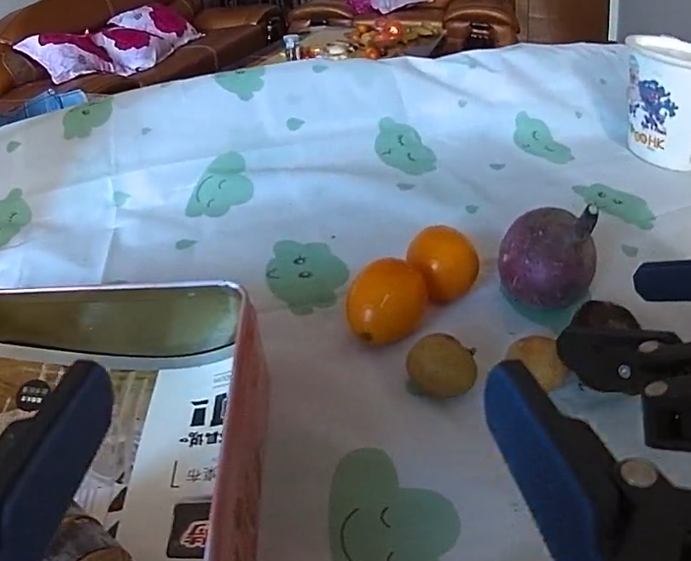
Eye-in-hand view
Find the depth of the pink tin @ [224, 494].
13.2 centimetres
Tell me whether the spot at [344, 48] is closer to the camera than the spot at [139, 448].
no
Does the spot at [53, 20] appear deeper in the image than the spot at [33, 213]?
yes
dist the spot at [53, 193] to the pink tin @ [224, 494]?
31.4 centimetres
Give me the depth of the spot at [571, 430].
8.7 centimetres
How far does the spot at [181, 166] lie from the point of view of this shot?
36.9 centimetres
